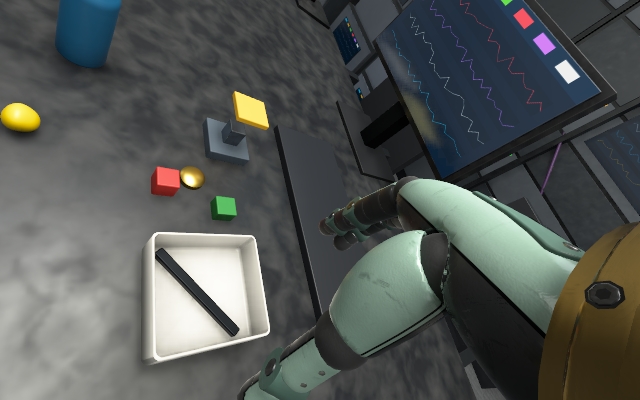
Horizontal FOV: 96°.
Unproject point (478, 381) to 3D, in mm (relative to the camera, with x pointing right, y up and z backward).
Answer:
(1132, -1296, -2075)

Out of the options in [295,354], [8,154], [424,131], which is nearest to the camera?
[295,354]

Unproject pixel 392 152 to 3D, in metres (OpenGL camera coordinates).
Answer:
(0.348, 0.228, -1.395)

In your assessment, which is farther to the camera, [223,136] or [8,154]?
[223,136]

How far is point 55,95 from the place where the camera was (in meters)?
0.360

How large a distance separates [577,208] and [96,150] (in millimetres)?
2446

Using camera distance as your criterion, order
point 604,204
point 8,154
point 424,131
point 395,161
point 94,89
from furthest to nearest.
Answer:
point 604,204
point 395,161
point 424,131
point 94,89
point 8,154

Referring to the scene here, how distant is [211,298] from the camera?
369 mm

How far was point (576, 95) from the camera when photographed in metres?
0.502

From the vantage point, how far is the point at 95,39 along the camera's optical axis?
1.222 ft

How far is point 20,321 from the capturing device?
255 millimetres

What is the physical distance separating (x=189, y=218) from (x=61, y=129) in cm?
17.8

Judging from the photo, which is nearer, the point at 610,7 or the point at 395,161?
the point at 395,161

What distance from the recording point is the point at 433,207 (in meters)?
0.086

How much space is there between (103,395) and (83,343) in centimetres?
5.1

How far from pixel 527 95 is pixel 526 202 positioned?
643 mm

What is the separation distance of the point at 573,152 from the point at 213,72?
230.1 centimetres

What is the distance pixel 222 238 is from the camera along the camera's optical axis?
1.247 feet

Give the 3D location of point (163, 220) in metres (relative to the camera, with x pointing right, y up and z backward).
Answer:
(-0.203, -0.027, -0.377)

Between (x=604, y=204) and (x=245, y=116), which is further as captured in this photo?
(x=604, y=204)

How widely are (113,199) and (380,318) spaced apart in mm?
382

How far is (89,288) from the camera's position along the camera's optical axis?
29.6cm

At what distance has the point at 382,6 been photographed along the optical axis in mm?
2008
